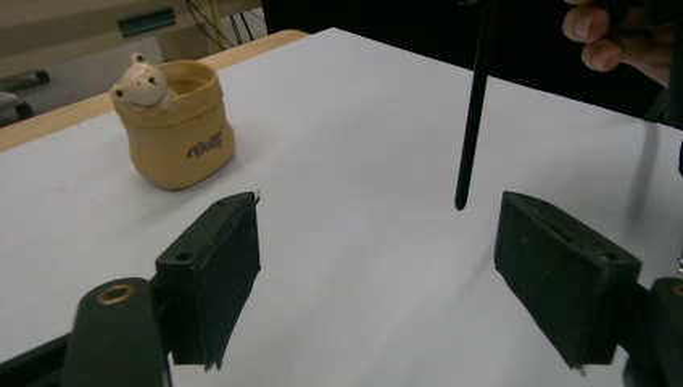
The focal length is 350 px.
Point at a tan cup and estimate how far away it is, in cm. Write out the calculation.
Position in the image: (181, 133)
Edges: (130, 139), (224, 110)
Size in pixels = sqrt((224 - 130)**2 + (139 - 110)**2) = 98 px
Physical size ~ 7.3 cm
Distance = focal length * physical size / size in pixels = 350 * 7.3 / 98 = 26.1 cm
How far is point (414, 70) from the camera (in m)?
0.468
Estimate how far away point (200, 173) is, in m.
0.288
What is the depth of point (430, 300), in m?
0.220
